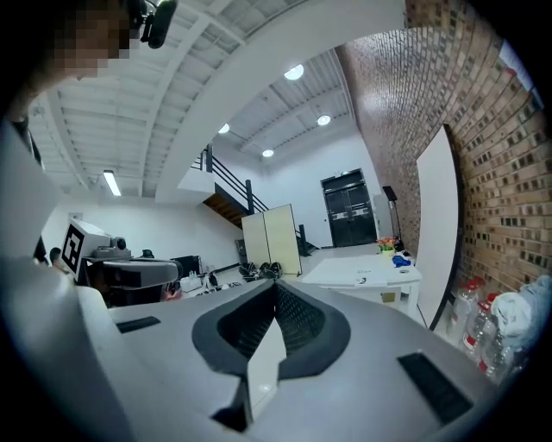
Query: Find the distance between point (306, 153) and point (200, 189). (Unit: m)
Result: 5.47
Query: What's the camera depth reading for point (200, 189) in m?
Result: 3.12
Query: What is the depth value of point (307, 124) in m?
Result: 5.59
Query: How big is the depth gap between point (309, 244) and point (241, 252) in m?
Result: 0.85
Query: Checking: how far is point (306, 153) from my camera right now in m?
Result: 6.31
Query: Please report the distance between the lens and point (161, 180). (Unit: m)
Result: 2.20
Query: Say how far point (241, 252) is from point (307, 124). (Unit: m)
Result: 6.79
